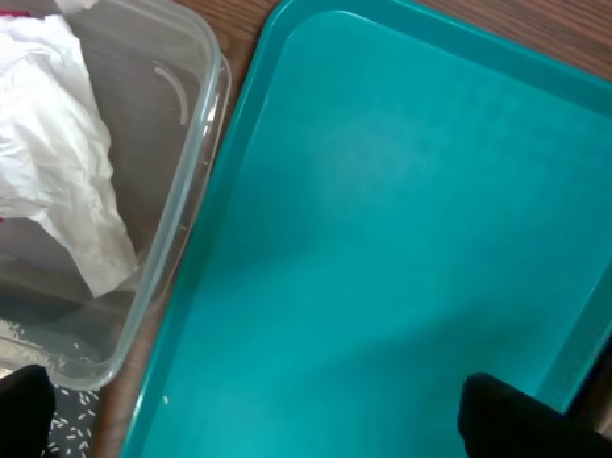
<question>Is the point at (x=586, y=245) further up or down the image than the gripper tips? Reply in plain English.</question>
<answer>In the image, the point at (x=586, y=245) appears further up.</answer>
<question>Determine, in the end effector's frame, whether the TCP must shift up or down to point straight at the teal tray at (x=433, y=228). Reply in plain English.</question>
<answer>The gripper should go down.</answer>
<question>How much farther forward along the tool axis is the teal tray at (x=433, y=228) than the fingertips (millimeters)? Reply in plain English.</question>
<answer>Looks like 202 mm.</answer>
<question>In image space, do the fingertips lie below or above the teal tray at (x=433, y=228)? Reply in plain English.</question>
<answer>The fingertips appear below the teal tray at (x=433, y=228) in the shot.</answer>
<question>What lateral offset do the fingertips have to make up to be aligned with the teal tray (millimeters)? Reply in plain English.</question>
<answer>124 mm to the right, roughly.</answer>
